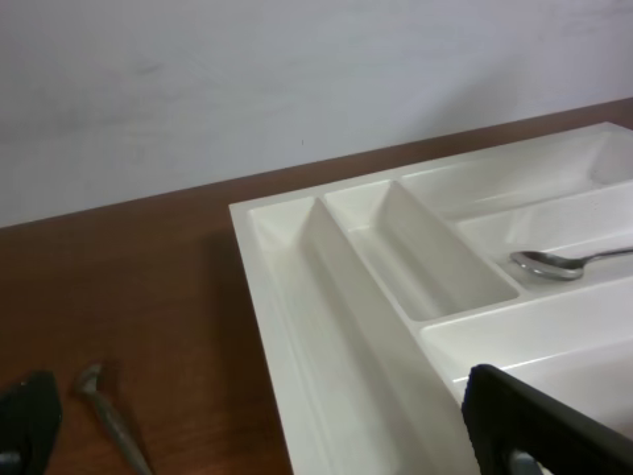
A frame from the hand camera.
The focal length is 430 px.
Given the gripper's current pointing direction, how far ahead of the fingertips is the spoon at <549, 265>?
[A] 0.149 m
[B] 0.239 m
B
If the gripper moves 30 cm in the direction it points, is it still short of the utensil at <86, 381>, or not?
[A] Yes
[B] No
B
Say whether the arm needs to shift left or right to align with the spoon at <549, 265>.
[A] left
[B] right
B
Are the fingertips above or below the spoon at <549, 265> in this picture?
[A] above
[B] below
B
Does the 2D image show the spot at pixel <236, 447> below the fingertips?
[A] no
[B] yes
B
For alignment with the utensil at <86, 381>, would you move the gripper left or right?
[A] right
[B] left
B
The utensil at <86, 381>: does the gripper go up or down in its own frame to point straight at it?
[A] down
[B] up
A
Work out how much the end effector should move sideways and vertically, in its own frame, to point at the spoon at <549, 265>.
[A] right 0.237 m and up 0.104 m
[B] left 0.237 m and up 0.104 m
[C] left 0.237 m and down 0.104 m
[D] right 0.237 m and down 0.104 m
D
